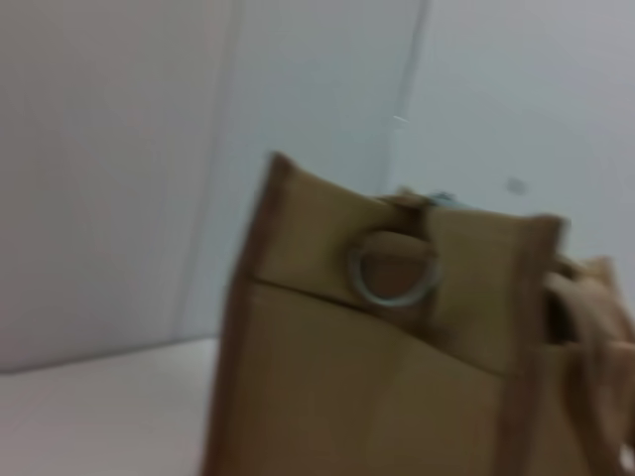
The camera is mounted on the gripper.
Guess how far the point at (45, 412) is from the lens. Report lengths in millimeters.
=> Maybe 557 millimeters.
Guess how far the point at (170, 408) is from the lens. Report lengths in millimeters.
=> Maybe 629 millimeters.
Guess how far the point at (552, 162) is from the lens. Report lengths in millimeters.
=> Maybe 882 millimeters.
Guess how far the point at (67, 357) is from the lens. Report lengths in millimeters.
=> Maybe 644 millimeters.
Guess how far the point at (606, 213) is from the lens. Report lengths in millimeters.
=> Maybe 851 millimeters.
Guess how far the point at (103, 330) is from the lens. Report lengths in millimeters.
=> Maybe 650 millimeters.
